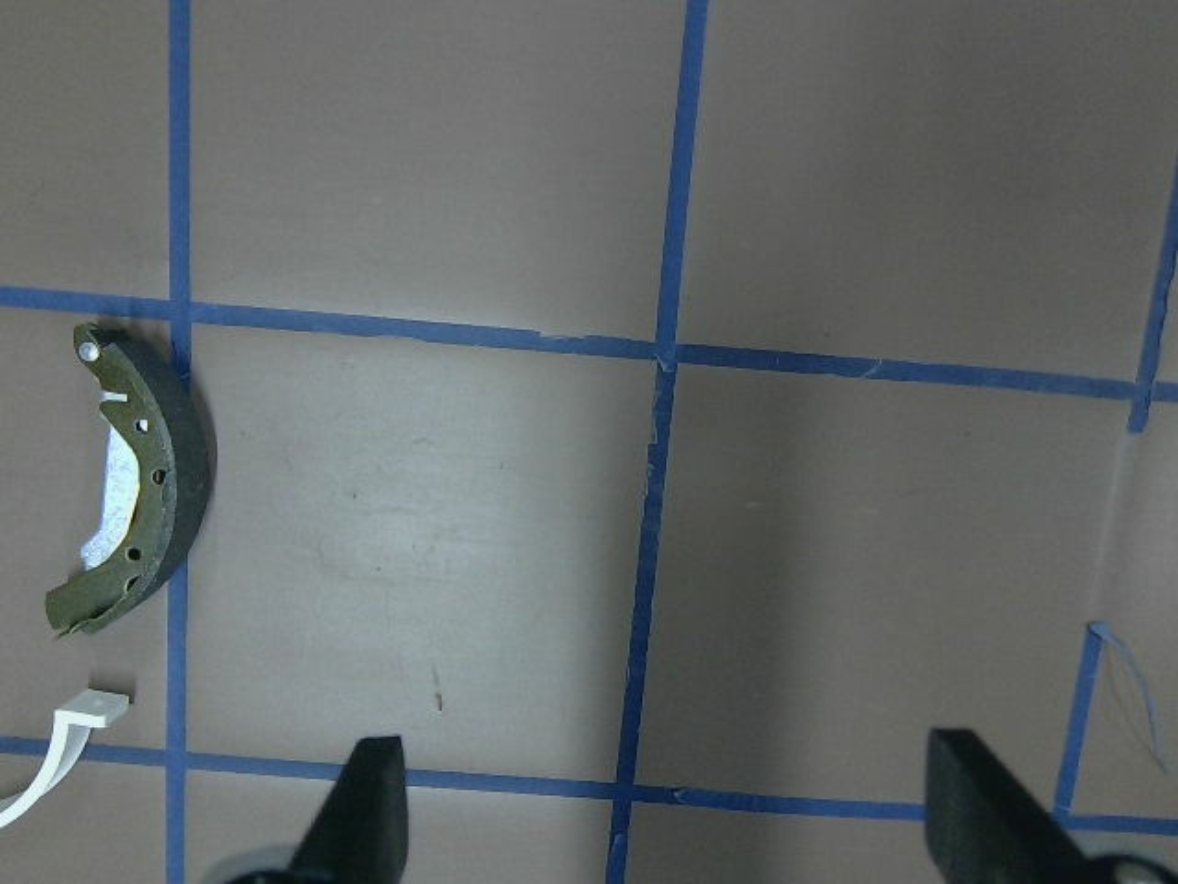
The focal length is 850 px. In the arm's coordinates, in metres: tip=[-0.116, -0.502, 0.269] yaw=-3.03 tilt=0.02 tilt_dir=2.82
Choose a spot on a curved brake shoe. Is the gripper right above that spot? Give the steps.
Curved brake shoe: pixel (157, 459)
Where the gripper would land: (612, 492)
Gap right in the image: about -0.220 m
Gap up in the image: about 0.025 m
Image right, in the arm's axes = (cos(yaw), sin(yaw)) = (cos(-3.03), sin(-3.03)) = (-0.994, -0.111)
Image up, in the arm's axes = (-sin(yaw), cos(yaw)) = (0.111, -0.994)
Move = gap right * image right + gap up * image up = -0.220 * (-0.994, -0.111) + 0.025 * (0.111, -0.994) = (0.221, 0.000) m
Target = tip + move = (-0.116, -0.502) + (0.221, 0.000) = (0.105, -0.502) m
Length of the move = sqrt(0.221^2 + 0.000^2) = 0.221 m
Lined up (within 0.02 m)? 0.221 >= 0.02, so no
